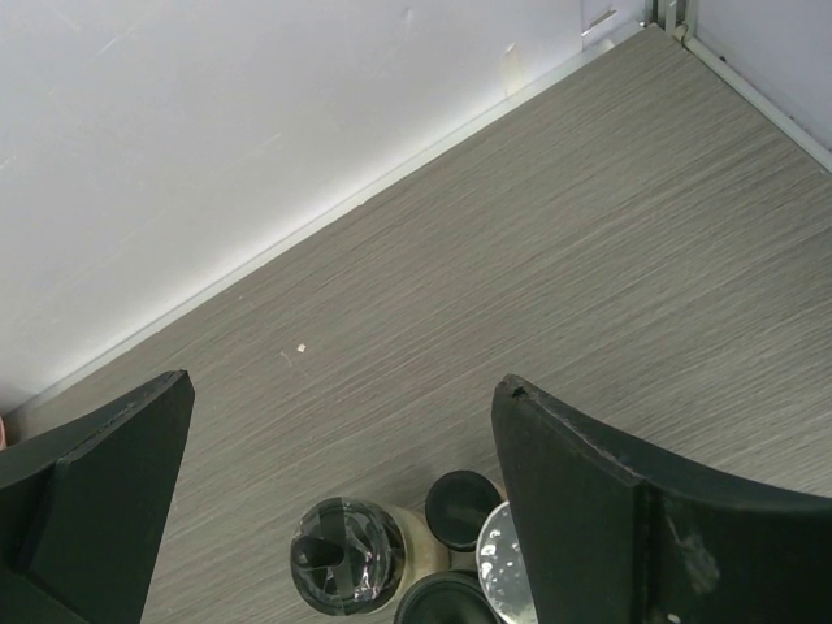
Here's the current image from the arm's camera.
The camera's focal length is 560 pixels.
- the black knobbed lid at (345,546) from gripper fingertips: 18.6 centimetres
